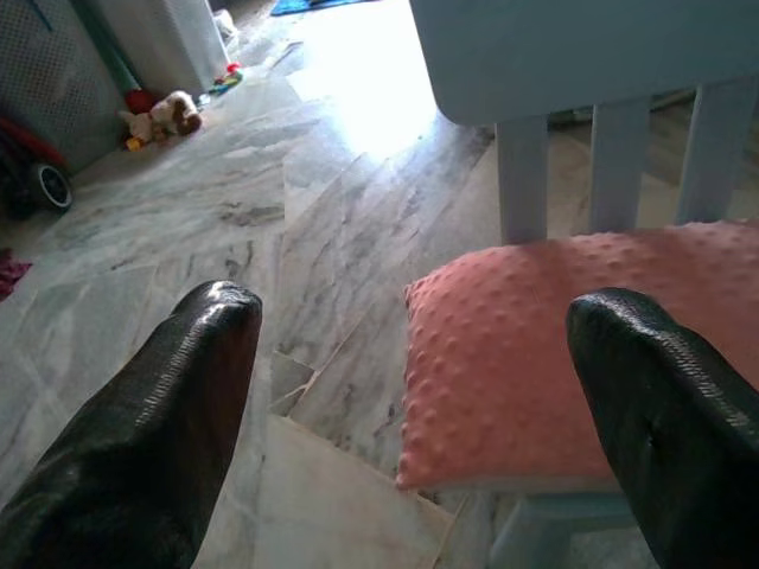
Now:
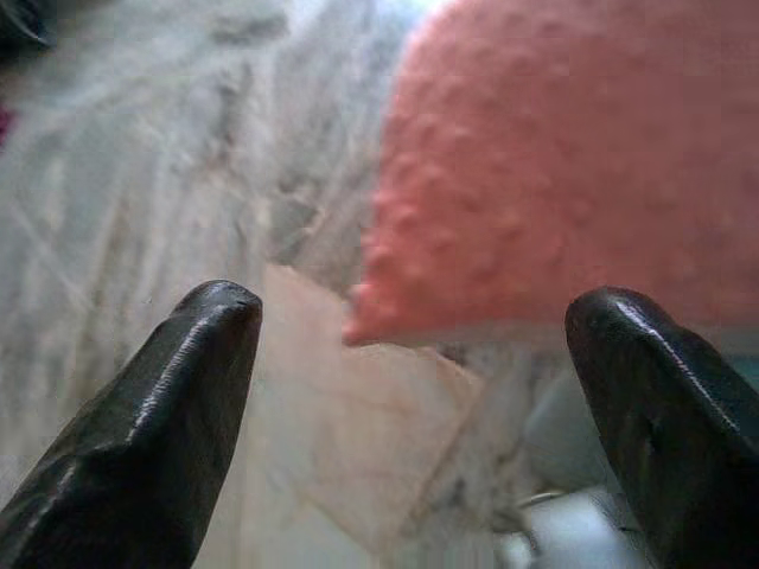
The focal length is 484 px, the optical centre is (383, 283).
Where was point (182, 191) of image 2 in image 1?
hidden
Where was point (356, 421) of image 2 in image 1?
[350, 555]
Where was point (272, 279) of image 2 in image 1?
[273, 427]
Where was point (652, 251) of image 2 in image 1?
[559, 445]
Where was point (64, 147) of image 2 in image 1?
[73, 300]
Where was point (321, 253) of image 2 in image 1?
[317, 406]
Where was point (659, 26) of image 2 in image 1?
[554, 334]
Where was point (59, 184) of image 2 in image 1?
[68, 334]
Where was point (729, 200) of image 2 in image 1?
[589, 422]
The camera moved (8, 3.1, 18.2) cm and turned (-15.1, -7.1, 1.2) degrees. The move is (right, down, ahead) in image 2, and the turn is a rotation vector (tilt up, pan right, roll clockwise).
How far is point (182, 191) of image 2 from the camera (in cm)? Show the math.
Match in image 1: hidden, so can't triangulate
Depth ~ 82.8 cm
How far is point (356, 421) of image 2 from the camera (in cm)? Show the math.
Match in image 1: (350, 555)
Lens distortion: small
Without the rotation = (350, 555) rotated by (15.1, 7.1, -1.2) degrees = (415, 406)
Disparity in x = 415 - 356 = 59 px
Pixels from centre = 415 - 383 = 32 px
Depth = (focal length * move right - pixels from centre * move ahead) / disparity = (484 * 8 - 32 * 18.2) / 59 = (3872 - 582.4) / 59 = 3289.6 / 59 = 55.8 cm
